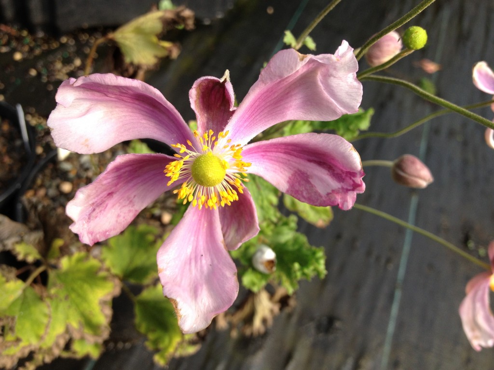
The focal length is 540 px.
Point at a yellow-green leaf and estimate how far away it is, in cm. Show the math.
Position in the image: (83, 293)
Endpoints: (69, 256), (101, 339)
Size in the image = sqrt((101 - 69)^2 + (339 - 256)^2) = 89 px
True size: about 2.7 cm
Distance = focal length * true size / size in the image = 540 * 2.7 / 89 = 16.4 cm
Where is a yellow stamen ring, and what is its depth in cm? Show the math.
Position in the image: (209, 171)
Endpoints: (165, 175), (249, 165)
Size in the image = sqrt((249 - 165)^2 + (175 - 165)^2) = 85 px
True size: about 2.1 cm
Distance = focal length * true size / size in the image = 540 * 2.1 / 85 = 13.3 cm
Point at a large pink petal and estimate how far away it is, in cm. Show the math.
Position in the image: (112, 114)
Endpoints: (51, 112), (183, 119)
Size in the image = sqrt((183 - 51)^2 + (119 - 112)^2) = 132 px
True size: about 2.9 cm
Distance = focal length * true size / size in the image = 540 * 2.9 / 132 = 11.9 cm
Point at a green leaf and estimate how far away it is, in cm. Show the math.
Position in the image: (286, 255)
Endpoints: (234, 257), (323, 252)
Size in the image = sqrt((323 - 234)^2 + (257 - 252)^2) = 89 px
True size: about 2.8 cm
Distance = focal length * true size / size in the image = 540 * 2.8 / 89 = 17.0 cm
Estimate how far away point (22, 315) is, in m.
0.151
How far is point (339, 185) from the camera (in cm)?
11.9
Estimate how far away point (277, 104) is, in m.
0.123
